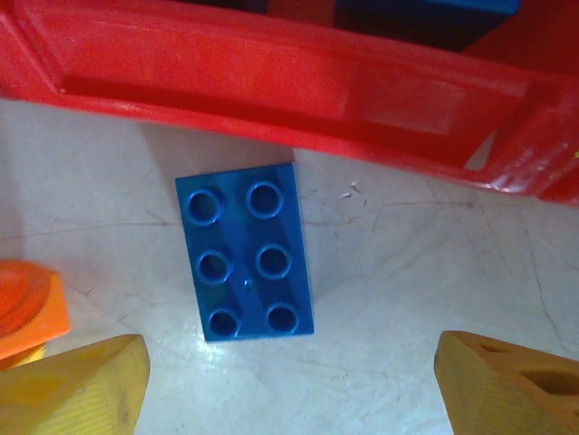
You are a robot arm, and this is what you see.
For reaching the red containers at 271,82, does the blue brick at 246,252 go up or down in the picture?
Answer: up
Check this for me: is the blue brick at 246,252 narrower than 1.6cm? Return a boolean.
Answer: false
